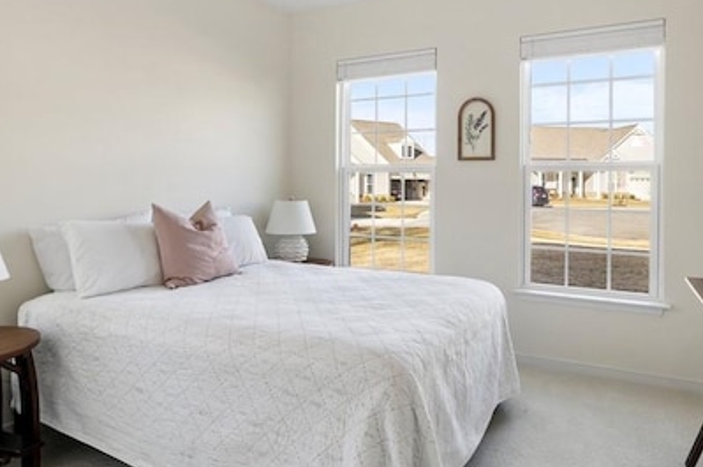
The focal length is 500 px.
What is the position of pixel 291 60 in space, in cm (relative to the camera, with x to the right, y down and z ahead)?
(-52, -154, 445)

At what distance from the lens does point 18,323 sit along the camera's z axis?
102 inches

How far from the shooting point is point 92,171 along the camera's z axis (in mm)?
2951

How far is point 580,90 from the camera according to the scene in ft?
11.0

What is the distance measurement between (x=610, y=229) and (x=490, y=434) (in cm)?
169

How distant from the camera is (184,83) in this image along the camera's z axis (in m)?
3.47

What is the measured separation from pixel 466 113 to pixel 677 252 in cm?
169

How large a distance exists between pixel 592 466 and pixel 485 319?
2.60ft

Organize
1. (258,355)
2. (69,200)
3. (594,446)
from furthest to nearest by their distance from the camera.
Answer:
(69,200) > (594,446) > (258,355)

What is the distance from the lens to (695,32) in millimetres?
2931

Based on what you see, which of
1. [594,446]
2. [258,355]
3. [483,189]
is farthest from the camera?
[483,189]

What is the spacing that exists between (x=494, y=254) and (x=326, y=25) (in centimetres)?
238

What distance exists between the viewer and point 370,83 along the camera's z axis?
421cm

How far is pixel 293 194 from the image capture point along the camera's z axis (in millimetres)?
4520

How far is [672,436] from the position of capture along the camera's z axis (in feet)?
8.17

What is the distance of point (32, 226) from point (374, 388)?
2106mm

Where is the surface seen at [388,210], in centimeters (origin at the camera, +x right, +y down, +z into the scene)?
(32, -20, 418)

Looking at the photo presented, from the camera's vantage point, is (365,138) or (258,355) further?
(365,138)

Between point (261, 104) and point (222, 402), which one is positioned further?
point (261, 104)

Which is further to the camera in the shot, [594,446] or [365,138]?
[365,138]

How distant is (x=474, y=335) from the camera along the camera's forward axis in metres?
2.23

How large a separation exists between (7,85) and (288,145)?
7.31ft

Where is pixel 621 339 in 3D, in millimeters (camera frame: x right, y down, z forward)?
(1786, 693, 3245)
